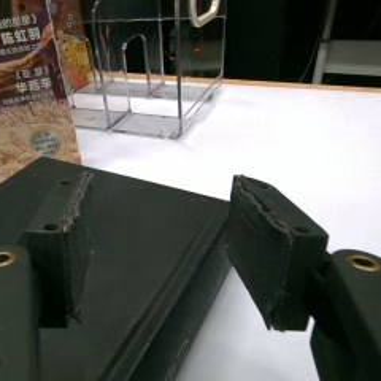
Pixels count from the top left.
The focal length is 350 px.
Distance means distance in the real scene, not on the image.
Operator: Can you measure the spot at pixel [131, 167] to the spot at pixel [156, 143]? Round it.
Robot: 5 cm.
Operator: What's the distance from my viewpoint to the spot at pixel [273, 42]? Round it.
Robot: 154 cm.
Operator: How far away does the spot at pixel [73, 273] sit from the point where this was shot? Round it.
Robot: 8 cm.
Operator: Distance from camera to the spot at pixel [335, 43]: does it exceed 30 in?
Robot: Yep.
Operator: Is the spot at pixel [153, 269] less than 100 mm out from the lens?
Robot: Nope.
